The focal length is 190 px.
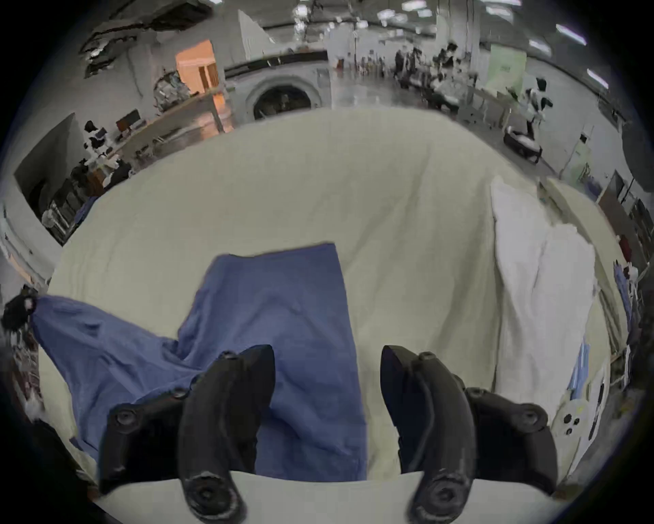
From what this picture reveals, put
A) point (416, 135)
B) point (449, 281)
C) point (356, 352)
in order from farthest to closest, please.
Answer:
point (416, 135)
point (449, 281)
point (356, 352)

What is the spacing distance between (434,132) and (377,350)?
0.557 m

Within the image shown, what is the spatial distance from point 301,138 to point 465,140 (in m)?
0.459

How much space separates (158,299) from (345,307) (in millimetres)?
239

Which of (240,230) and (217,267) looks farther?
(240,230)

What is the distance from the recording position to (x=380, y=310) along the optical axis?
169 mm

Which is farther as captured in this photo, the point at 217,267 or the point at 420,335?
the point at 217,267

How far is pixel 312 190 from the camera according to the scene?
0.263m

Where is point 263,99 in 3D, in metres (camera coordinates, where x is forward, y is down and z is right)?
(0.809, -0.929, -0.360)

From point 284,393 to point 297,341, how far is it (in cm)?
4.6

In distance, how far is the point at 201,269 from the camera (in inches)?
8.13

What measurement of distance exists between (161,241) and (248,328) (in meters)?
0.233

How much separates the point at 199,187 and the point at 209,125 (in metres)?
1.018

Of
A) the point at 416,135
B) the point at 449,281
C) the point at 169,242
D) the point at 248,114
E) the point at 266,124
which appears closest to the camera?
the point at 449,281

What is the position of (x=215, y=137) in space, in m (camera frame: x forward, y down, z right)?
(0.492, -0.419, -0.376)

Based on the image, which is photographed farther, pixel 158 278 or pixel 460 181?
pixel 460 181

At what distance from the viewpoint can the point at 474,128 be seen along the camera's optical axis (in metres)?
2.096

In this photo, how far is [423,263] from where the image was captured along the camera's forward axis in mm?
191

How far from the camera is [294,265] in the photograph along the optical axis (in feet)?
0.638

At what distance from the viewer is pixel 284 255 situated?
0.659 ft

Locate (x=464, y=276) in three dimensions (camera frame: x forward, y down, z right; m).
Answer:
(0.177, 0.016, 0.150)

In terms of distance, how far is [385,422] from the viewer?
0.118m

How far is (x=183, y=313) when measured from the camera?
17.8cm
